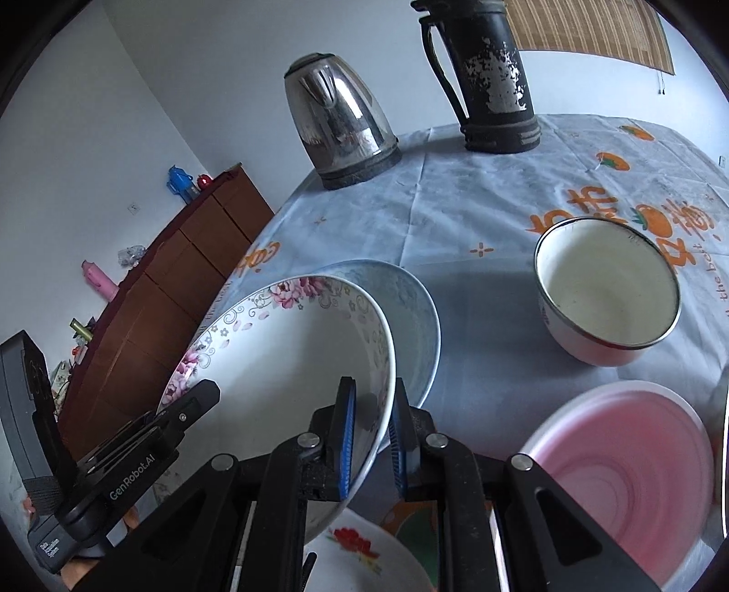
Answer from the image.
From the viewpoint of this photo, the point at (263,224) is 224cm away.
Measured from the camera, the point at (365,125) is 39cm away.
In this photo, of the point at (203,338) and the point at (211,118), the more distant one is the point at (211,118).
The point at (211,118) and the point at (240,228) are 101cm apart.
